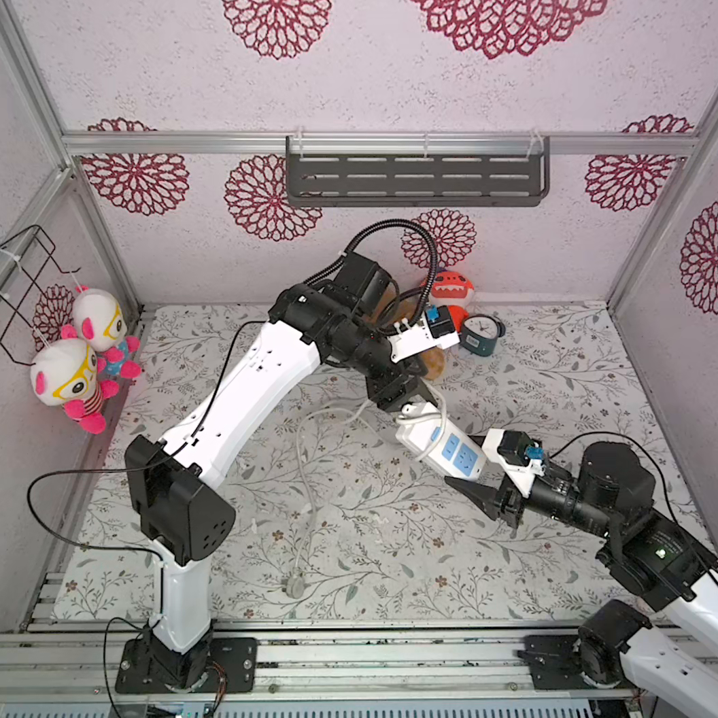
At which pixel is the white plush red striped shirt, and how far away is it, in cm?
(64, 372), 86.2 cm
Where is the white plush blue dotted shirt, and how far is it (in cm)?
(100, 319), 94.9 cm
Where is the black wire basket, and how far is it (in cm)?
(1, 304), 76.4 cm
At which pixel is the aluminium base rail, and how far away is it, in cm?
(48, 662), 77.8 cm
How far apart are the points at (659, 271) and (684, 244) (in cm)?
10.2
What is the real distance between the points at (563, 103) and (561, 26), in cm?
12.8
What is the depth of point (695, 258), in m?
1.00
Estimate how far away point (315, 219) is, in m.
1.10
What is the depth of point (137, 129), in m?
0.94
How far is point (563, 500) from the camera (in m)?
0.59
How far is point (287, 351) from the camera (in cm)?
52.9
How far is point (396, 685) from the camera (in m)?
0.74
